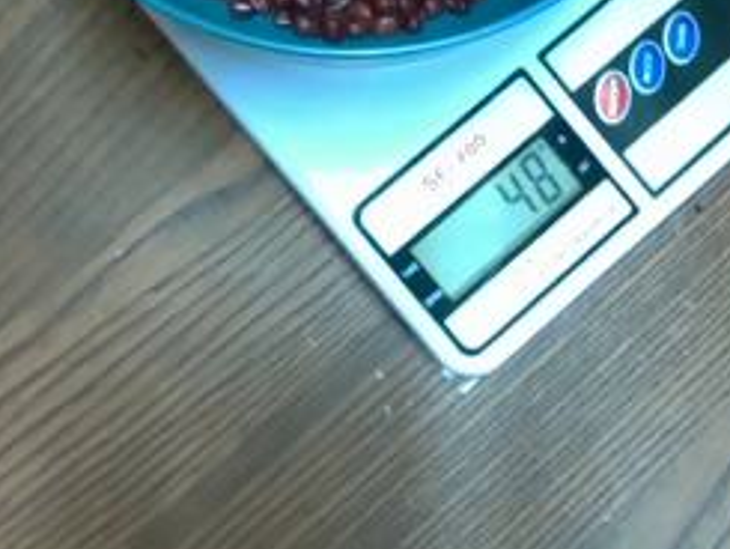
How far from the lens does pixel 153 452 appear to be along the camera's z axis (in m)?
0.296

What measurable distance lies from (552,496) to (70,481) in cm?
14.3

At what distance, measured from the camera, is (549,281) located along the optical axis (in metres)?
0.285

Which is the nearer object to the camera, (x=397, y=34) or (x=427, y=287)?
(x=397, y=34)

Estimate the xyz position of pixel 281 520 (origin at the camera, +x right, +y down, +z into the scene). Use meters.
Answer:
(-0.024, 0.072, 0.295)

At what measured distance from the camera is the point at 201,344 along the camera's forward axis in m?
0.297

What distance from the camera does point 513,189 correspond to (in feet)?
0.927

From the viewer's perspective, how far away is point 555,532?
296mm

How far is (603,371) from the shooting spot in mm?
298

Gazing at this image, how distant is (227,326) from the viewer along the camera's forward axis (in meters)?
0.298

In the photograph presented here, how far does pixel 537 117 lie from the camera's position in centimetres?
28.2

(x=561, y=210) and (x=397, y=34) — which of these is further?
(x=561, y=210)

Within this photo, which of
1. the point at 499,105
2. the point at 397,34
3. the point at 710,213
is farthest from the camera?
the point at 710,213

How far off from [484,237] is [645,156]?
0.055 metres

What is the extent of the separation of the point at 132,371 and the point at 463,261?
0.343 ft

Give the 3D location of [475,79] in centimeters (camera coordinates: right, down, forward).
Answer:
(3.3, -5.8, 28.1)

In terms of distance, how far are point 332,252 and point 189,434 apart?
6.9cm

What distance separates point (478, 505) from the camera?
0.296m

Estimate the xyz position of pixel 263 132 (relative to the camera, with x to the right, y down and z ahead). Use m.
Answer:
(-0.029, -0.041, 0.279)

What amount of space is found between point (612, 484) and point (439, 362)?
0.209 ft

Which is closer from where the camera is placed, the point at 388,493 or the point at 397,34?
the point at 397,34

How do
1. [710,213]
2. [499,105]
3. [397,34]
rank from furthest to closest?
[710,213], [499,105], [397,34]

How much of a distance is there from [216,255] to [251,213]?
0.055 ft
